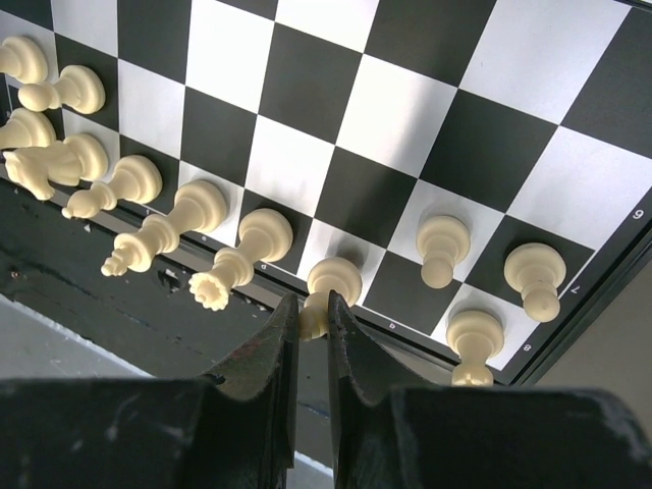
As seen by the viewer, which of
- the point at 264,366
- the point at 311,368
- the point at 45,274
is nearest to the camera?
the point at 264,366

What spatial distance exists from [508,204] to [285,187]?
92mm

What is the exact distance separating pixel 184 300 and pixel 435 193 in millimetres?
185

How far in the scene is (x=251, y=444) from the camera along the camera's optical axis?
0.05 metres

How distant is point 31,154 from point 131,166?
41 mm

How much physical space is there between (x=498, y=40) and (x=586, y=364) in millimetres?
157

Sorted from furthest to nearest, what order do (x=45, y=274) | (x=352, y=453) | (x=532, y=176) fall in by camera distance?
(x=45, y=274) → (x=532, y=176) → (x=352, y=453)

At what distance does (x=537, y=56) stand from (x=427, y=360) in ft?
0.45

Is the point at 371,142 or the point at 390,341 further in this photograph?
the point at 390,341

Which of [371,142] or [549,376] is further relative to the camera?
[549,376]

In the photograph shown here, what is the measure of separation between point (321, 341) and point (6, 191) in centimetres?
24.6

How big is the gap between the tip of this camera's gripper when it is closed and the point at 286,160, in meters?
0.06

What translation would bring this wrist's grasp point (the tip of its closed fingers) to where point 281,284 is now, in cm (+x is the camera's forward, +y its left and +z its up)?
(5.6, 1.9, 0.1)

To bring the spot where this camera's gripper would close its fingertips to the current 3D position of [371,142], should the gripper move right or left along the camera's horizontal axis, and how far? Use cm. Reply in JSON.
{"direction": "right", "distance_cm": 2.1}

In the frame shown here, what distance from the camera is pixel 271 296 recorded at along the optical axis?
0.792 ft

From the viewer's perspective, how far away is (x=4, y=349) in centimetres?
39.0

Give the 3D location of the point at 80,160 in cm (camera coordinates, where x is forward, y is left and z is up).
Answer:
(19.6, 12.2, 4.3)

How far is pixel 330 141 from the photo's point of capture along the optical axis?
0.16 m

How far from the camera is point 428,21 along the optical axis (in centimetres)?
13.0

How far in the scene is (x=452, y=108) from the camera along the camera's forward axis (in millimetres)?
140

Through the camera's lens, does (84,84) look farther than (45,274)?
No

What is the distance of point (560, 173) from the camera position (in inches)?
5.44

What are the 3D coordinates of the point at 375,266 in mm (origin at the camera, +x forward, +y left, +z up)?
(181, -22, -8)

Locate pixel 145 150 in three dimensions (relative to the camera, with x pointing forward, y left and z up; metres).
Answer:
(0.194, 0.089, 0.048)

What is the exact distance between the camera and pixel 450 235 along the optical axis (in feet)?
0.51

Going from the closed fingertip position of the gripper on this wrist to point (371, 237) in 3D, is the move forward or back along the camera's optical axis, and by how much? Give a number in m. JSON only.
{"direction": "forward", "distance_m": 0.026}

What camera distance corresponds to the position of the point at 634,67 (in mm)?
118
